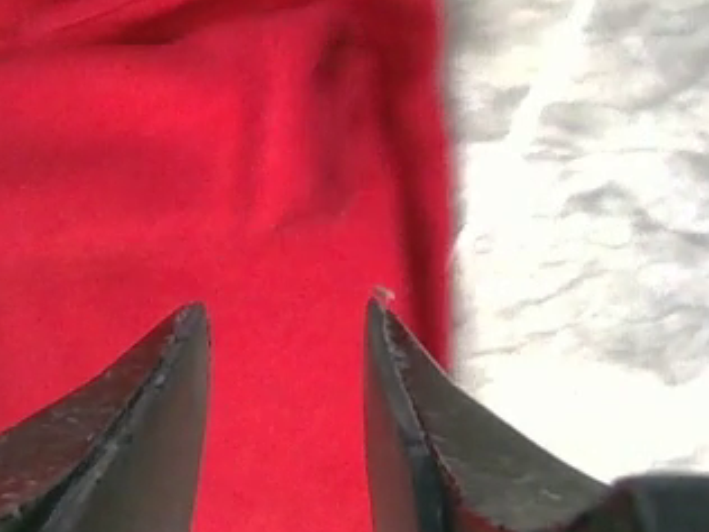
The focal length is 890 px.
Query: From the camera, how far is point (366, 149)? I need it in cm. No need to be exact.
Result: about 22 cm
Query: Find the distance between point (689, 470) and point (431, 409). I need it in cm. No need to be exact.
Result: about 18 cm
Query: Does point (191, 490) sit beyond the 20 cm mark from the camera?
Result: no
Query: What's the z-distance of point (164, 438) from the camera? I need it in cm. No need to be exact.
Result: about 11 cm
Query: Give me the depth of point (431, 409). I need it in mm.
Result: about 99 mm
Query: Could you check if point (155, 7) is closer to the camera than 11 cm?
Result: no
